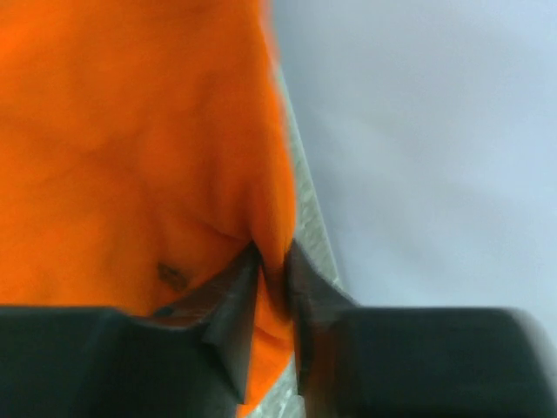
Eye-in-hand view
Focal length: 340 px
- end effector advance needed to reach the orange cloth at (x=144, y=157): 22 millimetres.
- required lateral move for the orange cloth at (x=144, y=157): Left.
